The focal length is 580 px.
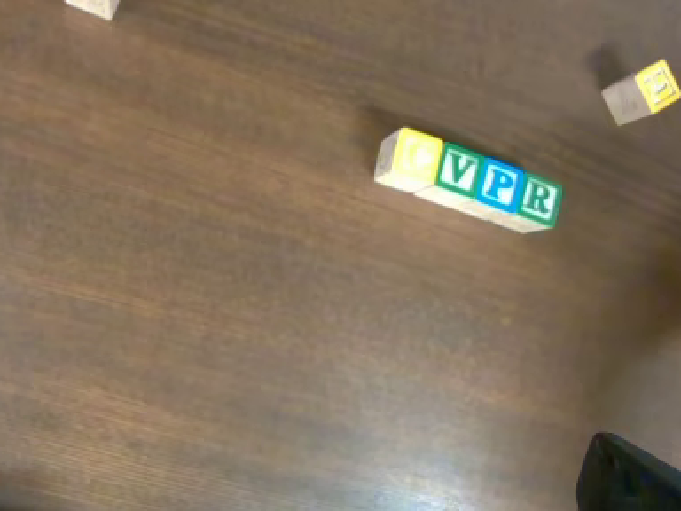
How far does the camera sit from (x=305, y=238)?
372 millimetres

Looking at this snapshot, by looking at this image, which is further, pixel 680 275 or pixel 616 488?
pixel 680 275

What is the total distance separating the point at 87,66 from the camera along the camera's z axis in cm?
33.4

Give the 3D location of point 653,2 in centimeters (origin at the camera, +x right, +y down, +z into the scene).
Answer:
(24.1, -19.7, 49.1)

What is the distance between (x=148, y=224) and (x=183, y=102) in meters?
0.080

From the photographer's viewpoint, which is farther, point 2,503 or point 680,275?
point 680,275

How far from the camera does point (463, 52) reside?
42.7 cm

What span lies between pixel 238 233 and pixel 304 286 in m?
0.054

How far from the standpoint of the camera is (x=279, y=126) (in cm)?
37.3

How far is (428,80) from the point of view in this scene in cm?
41.3

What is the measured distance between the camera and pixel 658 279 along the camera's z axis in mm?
465

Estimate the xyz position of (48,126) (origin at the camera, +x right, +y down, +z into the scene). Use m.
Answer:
(-0.172, -0.077, 0.323)

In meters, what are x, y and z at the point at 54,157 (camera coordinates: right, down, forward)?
(-0.169, -0.059, 0.323)

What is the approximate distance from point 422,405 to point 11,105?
12.52 inches

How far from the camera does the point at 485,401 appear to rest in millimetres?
406

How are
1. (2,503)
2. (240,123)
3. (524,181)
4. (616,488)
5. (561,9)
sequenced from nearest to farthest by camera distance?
(616,488) → (2,503) → (240,123) → (524,181) → (561,9)

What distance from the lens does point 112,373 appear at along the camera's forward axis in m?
0.323

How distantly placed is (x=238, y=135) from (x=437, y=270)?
0.160 meters

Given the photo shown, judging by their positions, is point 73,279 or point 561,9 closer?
point 73,279

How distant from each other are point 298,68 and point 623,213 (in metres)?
0.265

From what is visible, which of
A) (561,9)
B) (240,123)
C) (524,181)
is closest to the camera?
(240,123)

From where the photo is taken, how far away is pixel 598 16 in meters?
0.472

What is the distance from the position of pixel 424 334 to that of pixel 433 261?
0.162 feet
